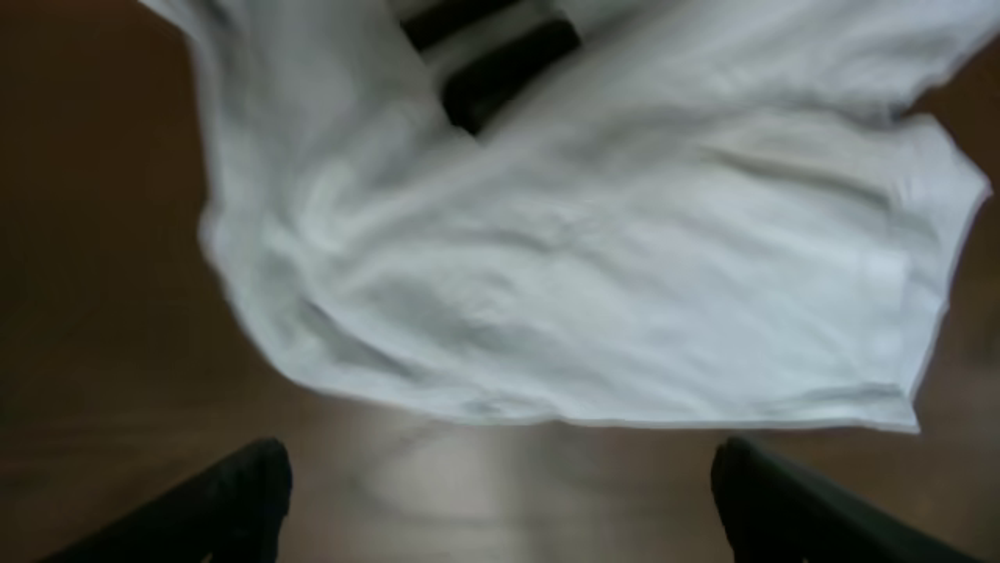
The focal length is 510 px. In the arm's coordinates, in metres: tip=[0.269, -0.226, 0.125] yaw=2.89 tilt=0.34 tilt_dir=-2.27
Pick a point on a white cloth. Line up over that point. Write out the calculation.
White cloth: pixel (661, 260)
Going straight down, the gripper lands at: (456, 312)
Gap right in the image ≈ 0.093 m
Gap up in the image ≈ 0.022 m
Image right, in the arm's axes = (cos(yaw), sin(yaw)) = (cos(2.89), sin(2.89)) = (-0.969, 0.249)
Image up, in the arm's axes = (-sin(yaw), cos(yaw)) = (-0.249, -0.969)
Move = gap right × image right + gap up × image up = 0.093 × (-0.969, 0.249) + 0.022 × (-0.249, -0.969) = (-0.096, 0.002) m
New position = tip + move = (0.269, -0.226) + (-0.096, 0.002) = (0.173, -0.224) m
Distance to move = √((-0.096)² + 0.002²) = 0.096 m
Lined up to begin with (within 0.02 m)? 0.096 ≥ 0.02, so no
